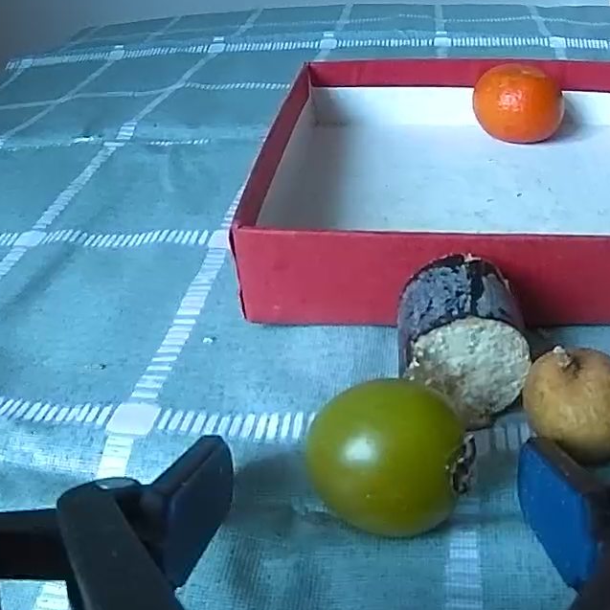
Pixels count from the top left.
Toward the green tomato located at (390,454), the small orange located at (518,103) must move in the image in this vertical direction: down.
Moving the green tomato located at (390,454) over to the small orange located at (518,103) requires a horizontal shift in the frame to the right.
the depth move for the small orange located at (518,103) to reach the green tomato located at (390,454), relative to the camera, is closer
